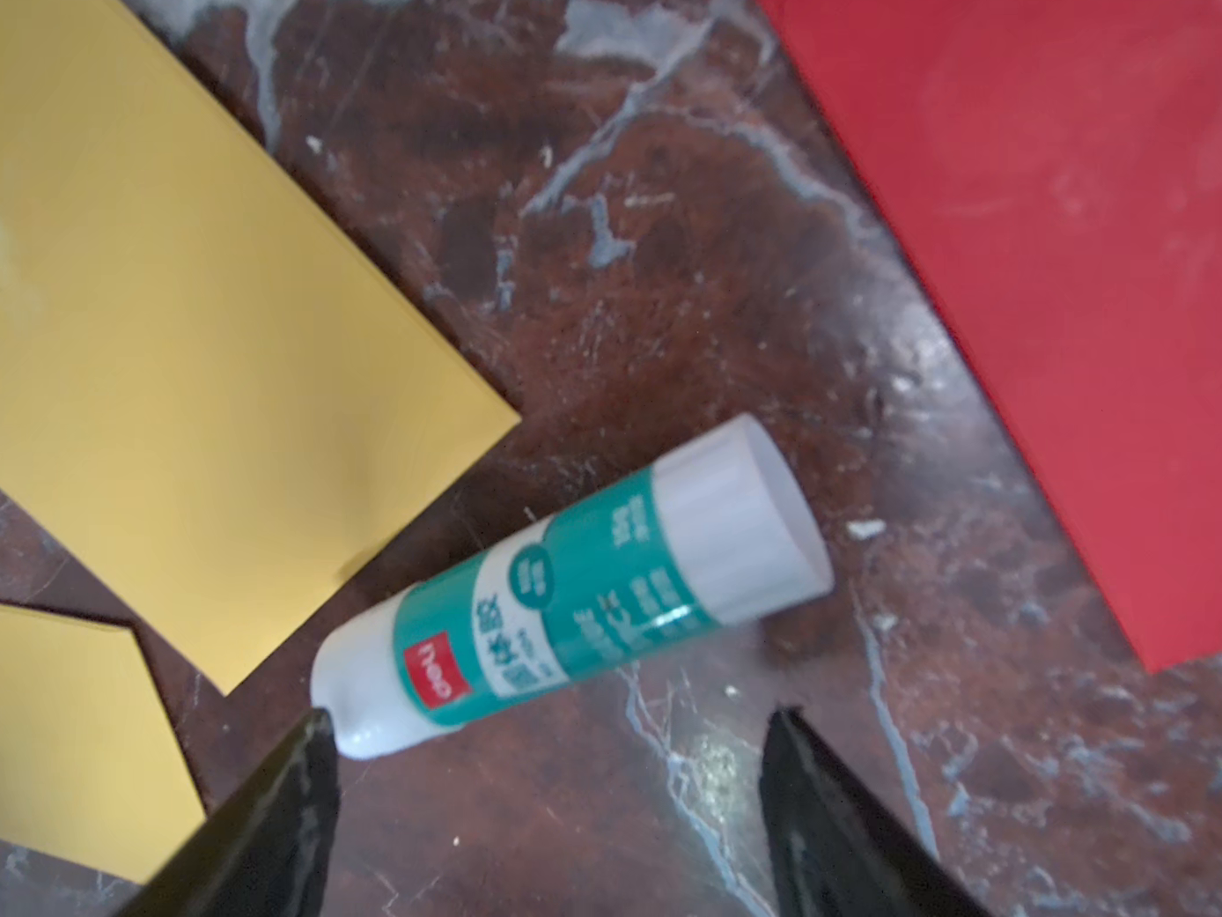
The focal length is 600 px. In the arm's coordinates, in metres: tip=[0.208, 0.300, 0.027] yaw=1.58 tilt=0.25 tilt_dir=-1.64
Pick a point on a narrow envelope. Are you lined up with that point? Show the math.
Narrow envelope: at (134, 299)
Going straight down, the gripper lands at: (576, 633)
Offset right in the picture ≈ -0.081 m
Offset up in the picture ≈ 0.055 m
Picture right, in the arm's axes = (cos(yaw), sin(yaw)) = (cos(1.58), sin(1.58)) = (-0.009, 1.000)
Picture up, in the arm's axes = (-sin(yaw), cos(yaw)) = (-1.000, -0.009)
Move = offset right · picture right + offset up · picture up = -0.081 · (-0.009, 1.000) + 0.055 · (-1.000, -0.009) = (-0.054, -0.081) m
Goal = tip + move = (0.208, 0.300) + (-0.054, -0.081) = (0.154, 0.219) m
Length of the move = √((-0.054)² + (-0.081)²) = 0.097 m
Lined up (within 0.02 m)? 0.097 ≥ 0.02, so no
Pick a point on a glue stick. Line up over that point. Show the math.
Glue stick: at (568, 587)
Going straight down, the gripper lands at: (576, 633)
Offset right in the picture ≈ 0.002 m
Offset up in the picture ≈ 0.028 m
Picture right, in the arm's axes = (cos(yaw), sin(yaw)) = (cos(1.58), sin(1.58)) = (-0.009, 1.000)
Picture up, in the arm's axes = (-sin(yaw), cos(yaw)) = (-1.000, -0.009)
Move = offset right · picture right + offset up · picture up = 0.002 · (-0.009, 1.000) + 0.028 · (-1.000, -0.009) = (-0.028, 0.002) m
Goal = tip + move = (0.208, 0.300) + (-0.028, 0.002) = (0.180, 0.302) m
Length of the move = √((-0.028)² + 0.002²) = 0.028 m
Lined up already (within 0.02 m)? 0.028 ≥ 0.02, so no
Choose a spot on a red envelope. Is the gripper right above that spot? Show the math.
Red envelope: at (1093, 226)
Going straight down, the gripper lands at: (576, 633)
Offset right in the picture ≈ 0.059 m
Offset up in the picture ≈ 0.073 m
Picture right, in the arm's axes = (cos(yaw), sin(yaw)) = (cos(1.58), sin(1.58)) = (-0.009, 1.000)
Picture up, in the arm's axes = (-sin(yaw), cos(yaw)) = (-1.000, -0.009)
Move = offset right · picture right + offset up · picture up = 0.059 · (-0.009, 1.000) + 0.073 · (-1.000, -0.009) = (-0.074, 0.058) m
Goal = tip + move = (0.208, 0.300) + (-0.074, 0.058) = (0.134, 0.358) m
Length of the move = √((-0.074)² + 0.058²) = 0.094 m
Lined up (within 0.02 m)? 0.094 ≥ 0.02, so no
